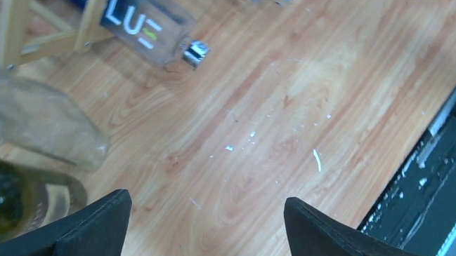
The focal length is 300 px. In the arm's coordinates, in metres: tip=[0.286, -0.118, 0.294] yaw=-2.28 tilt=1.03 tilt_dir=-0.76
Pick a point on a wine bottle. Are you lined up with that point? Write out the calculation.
Wine bottle: pixel (12, 197)
Where the gripper would land if it went straight down: (190, 206)
Offset right in the picture ≈ -0.139 m
Offset up in the picture ≈ 0.001 m
Picture right, in the arm's axes = (cos(yaw), sin(yaw)) = (cos(-2.28), sin(-2.28)) = (-0.651, -0.759)
Picture up, in the arm's axes = (-sin(yaw), cos(yaw)) = (0.759, -0.651)
Move = offset right * picture right + offset up * picture up = -0.139 * (-0.651, -0.759) + 0.001 * (0.759, -0.651) = (0.091, 0.105) m
New position = tip + move = (0.286, -0.118) + (0.091, 0.105) = (0.377, -0.013) m
Length of the move = sqrt(0.091^2 + 0.105^2) = 0.139 m
Lined up (within 0.02 m)? 0.139 >= 0.02, so no
